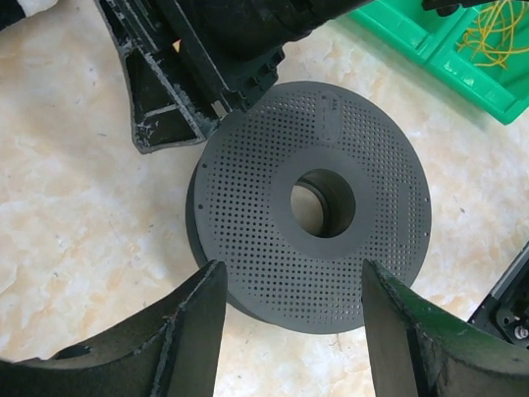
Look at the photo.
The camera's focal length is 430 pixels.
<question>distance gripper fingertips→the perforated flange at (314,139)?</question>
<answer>20.5 centimeters</answer>
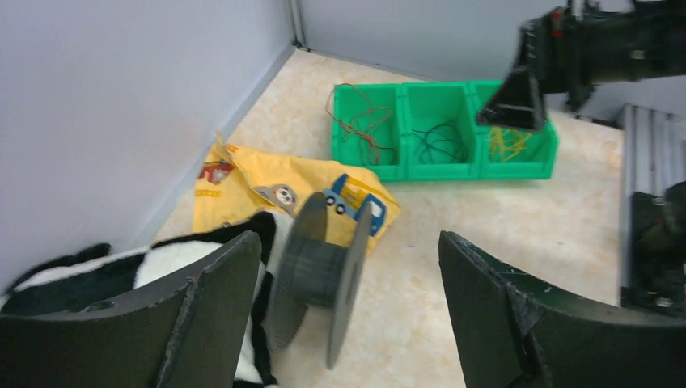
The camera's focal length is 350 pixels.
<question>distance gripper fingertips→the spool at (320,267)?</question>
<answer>26.4 centimeters</answer>
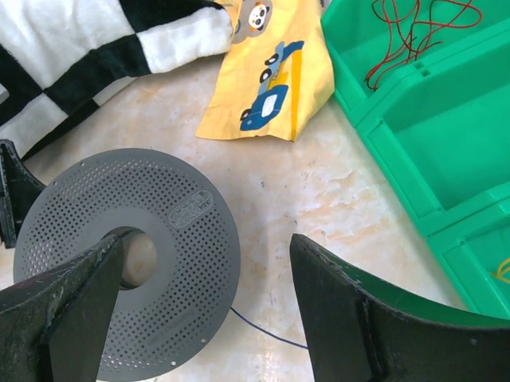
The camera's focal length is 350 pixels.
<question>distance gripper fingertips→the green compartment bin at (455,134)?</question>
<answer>31.1 centimeters</answer>
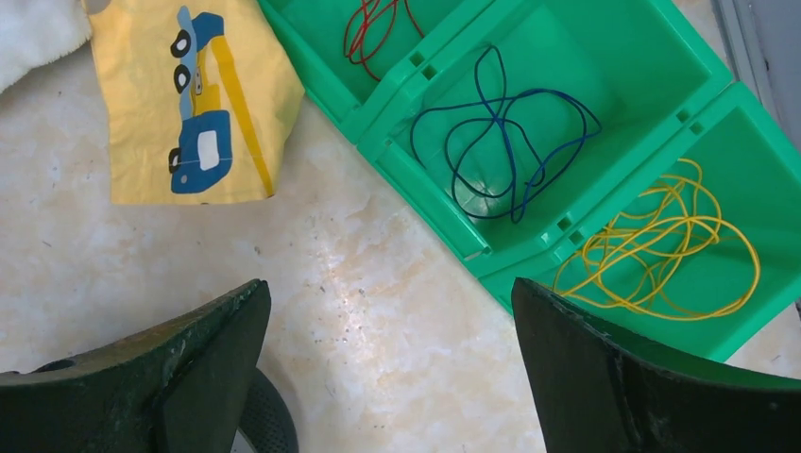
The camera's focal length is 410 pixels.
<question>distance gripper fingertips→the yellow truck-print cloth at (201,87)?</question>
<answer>18.5 centimeters</answer>
